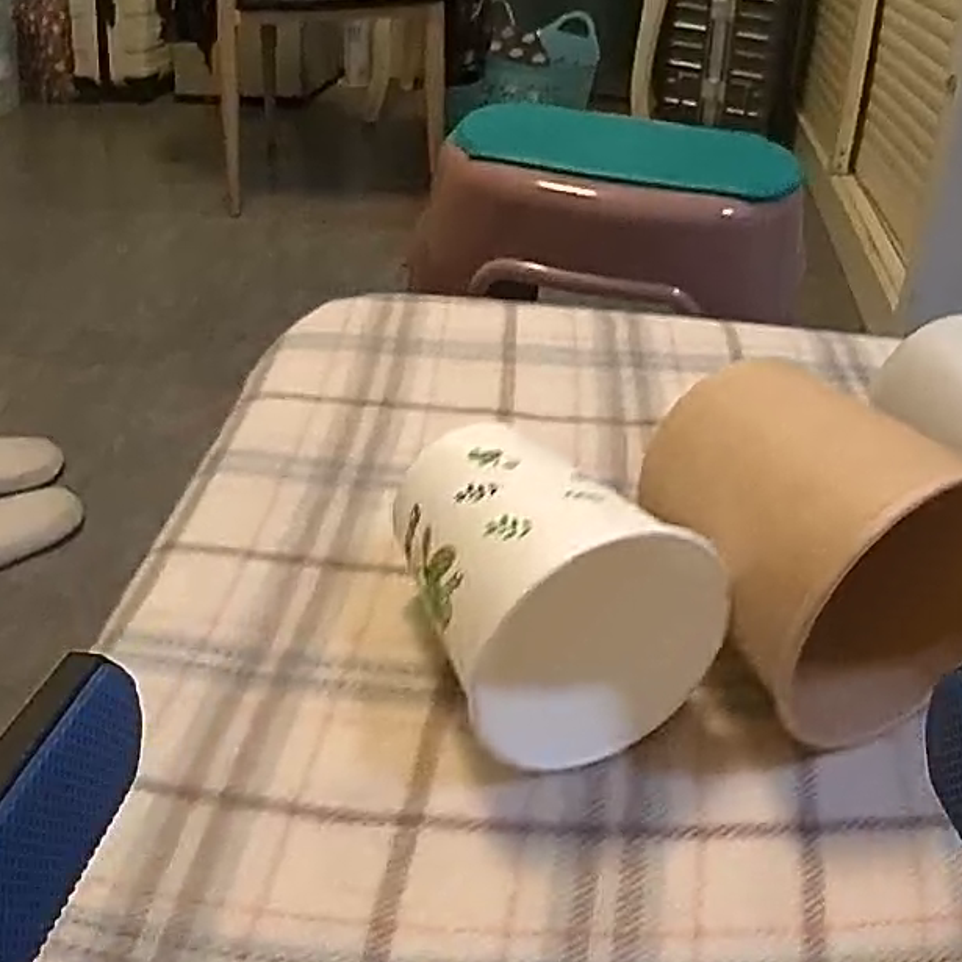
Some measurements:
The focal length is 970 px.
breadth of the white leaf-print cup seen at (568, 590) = 2.5in
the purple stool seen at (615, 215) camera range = 29.5in
